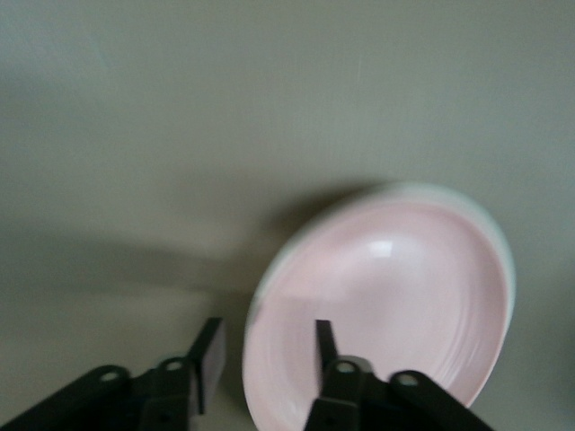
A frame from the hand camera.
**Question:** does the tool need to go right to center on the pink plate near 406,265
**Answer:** Yes.

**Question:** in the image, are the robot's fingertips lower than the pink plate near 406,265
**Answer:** Yes.

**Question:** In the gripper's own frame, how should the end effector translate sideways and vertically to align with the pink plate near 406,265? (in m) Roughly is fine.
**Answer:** Go 0.09 m to the right and 0.03 m up.

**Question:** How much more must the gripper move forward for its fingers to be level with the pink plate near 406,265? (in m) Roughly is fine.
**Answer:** 0.07 m from the fingertips.

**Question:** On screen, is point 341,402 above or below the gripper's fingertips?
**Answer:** Point 341,402 appears below the gripper's fingertips in the frame.

